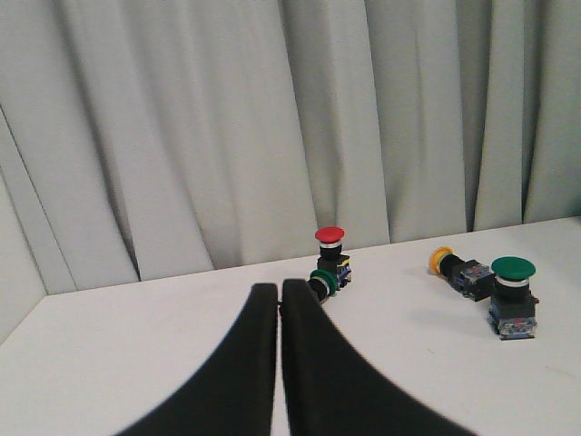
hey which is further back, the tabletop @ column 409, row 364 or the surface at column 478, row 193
surface at column 478, row 193
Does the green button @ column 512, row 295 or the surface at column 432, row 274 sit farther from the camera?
surface at column 432, row 274
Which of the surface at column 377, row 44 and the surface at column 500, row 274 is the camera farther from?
surface at column 377, row 44
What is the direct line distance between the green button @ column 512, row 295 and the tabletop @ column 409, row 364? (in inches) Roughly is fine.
5
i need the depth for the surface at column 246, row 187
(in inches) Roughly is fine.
25
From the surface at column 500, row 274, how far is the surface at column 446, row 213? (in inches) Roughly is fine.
10
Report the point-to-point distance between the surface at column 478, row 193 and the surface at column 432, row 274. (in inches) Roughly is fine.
7
